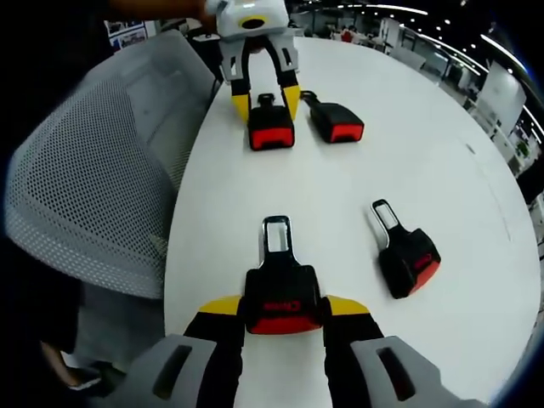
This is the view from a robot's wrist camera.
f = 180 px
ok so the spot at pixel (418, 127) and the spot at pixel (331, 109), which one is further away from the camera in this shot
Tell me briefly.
Probably the spot at pixel (418, 127).
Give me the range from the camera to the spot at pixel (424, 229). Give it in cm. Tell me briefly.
That's 15.2 centimetres.
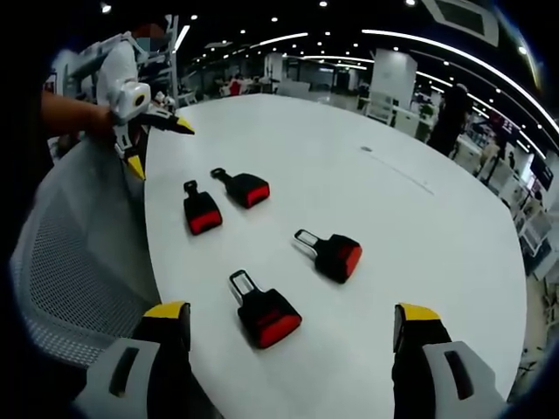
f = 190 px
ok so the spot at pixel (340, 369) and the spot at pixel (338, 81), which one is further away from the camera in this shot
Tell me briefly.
Probably the spot at pixel (338, 81).
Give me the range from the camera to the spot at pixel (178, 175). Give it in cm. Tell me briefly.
That's 38.7 centimetres.
